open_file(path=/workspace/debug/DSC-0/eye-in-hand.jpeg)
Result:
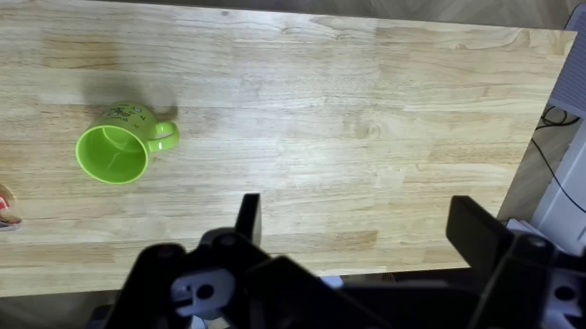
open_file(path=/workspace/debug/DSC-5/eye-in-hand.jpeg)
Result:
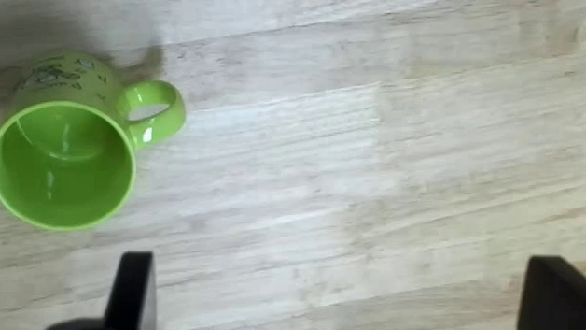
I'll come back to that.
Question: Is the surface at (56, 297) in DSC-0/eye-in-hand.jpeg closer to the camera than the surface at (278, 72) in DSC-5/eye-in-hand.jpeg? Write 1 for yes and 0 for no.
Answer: 0

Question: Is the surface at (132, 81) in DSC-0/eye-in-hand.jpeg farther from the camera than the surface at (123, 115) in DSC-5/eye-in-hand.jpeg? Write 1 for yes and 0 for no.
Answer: 1

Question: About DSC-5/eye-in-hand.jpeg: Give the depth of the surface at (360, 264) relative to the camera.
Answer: Approximately 601 millimeters.

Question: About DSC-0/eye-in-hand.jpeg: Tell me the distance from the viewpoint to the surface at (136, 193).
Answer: Approximately 586 millimeters.

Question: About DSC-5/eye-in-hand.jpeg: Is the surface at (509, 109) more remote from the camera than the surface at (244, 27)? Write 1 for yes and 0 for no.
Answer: 1

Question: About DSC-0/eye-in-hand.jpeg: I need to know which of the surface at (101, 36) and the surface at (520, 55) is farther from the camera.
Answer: The surface at (520, 55).

